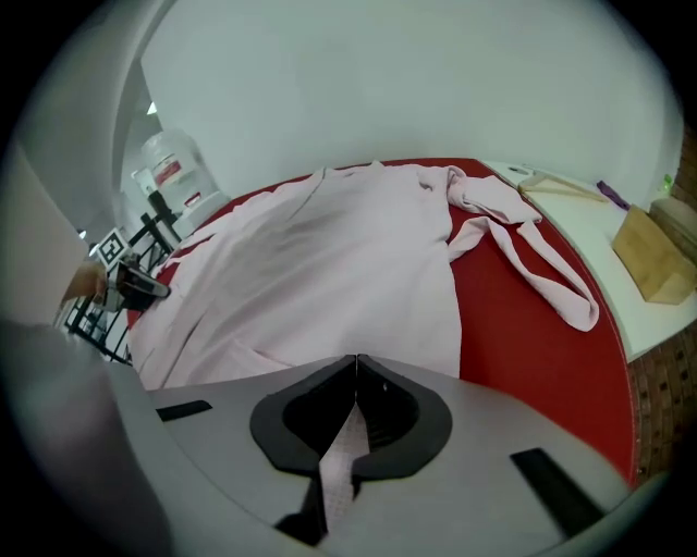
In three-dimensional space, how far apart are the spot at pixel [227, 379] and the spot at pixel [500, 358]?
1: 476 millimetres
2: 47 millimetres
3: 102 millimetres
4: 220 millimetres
4
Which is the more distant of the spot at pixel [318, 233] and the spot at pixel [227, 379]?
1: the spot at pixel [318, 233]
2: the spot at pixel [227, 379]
1
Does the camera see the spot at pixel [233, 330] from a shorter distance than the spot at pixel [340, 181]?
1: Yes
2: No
1
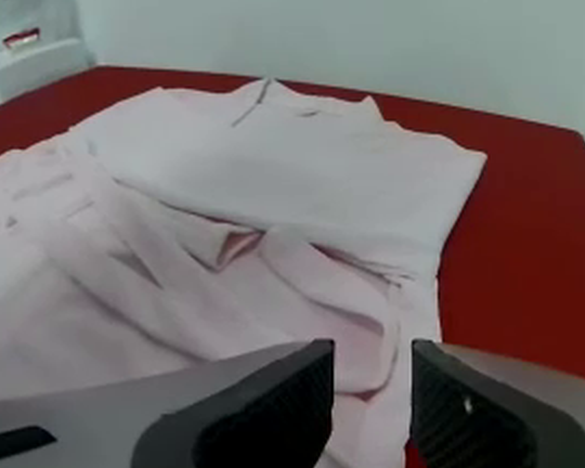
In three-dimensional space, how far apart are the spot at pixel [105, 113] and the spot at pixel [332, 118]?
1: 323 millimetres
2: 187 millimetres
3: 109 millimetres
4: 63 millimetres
1
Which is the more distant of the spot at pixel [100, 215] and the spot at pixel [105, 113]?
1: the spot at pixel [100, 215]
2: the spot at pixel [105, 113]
2
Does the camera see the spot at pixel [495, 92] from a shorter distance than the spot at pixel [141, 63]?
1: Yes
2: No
1
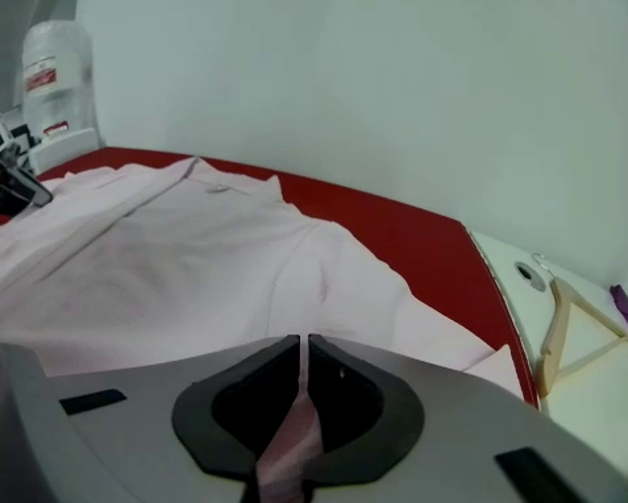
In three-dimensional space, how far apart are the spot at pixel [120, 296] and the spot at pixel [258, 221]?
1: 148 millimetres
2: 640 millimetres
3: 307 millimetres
1
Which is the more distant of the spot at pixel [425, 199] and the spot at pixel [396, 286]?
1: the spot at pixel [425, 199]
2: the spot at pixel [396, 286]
1
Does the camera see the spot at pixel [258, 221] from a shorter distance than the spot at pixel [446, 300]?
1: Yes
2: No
2
